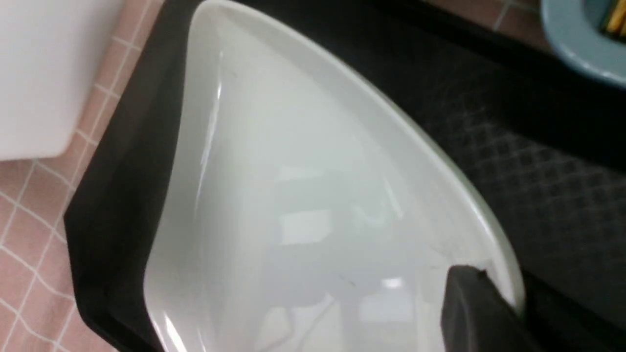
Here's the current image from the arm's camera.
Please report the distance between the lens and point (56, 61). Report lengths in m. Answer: The camera is 0.301m from point (56, 61).
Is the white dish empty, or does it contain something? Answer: The white dish is empty.
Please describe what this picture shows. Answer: A glossy white dish with curved edges rests on a black tray or mat, with a black gripper tip at the lower right, part of a pale blue round object at the upper right, and a pinkish surface with a pattern of white lines at the left.
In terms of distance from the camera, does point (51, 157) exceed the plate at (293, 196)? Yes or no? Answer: yes
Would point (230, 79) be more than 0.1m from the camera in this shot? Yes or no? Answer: yes
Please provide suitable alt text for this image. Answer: Close-up view of a shiny white dish on a black surface beside a dark gripper tip.
